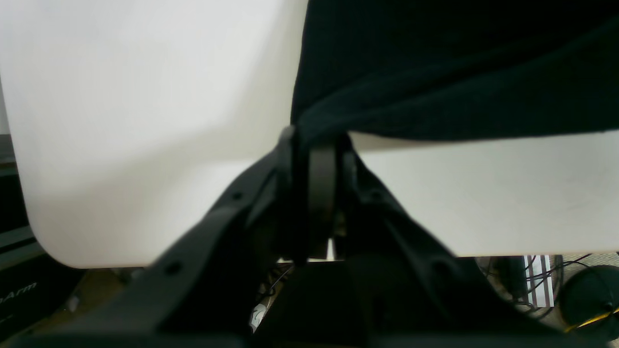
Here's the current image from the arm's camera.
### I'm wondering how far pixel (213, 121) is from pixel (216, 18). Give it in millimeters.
72

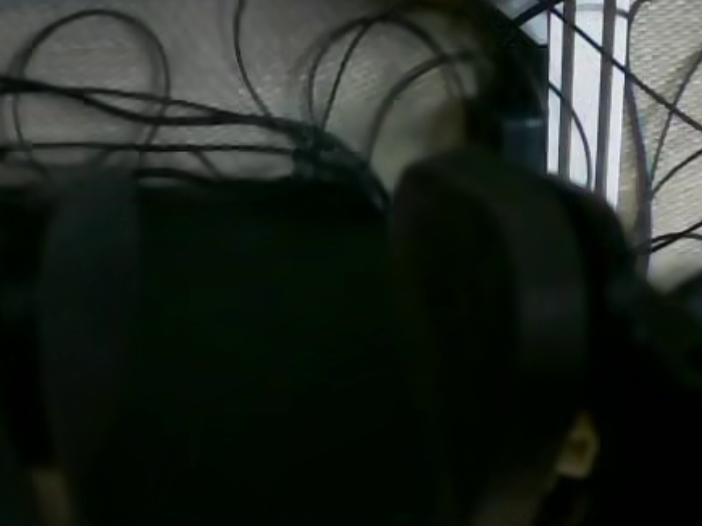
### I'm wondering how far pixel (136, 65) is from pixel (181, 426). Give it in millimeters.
452

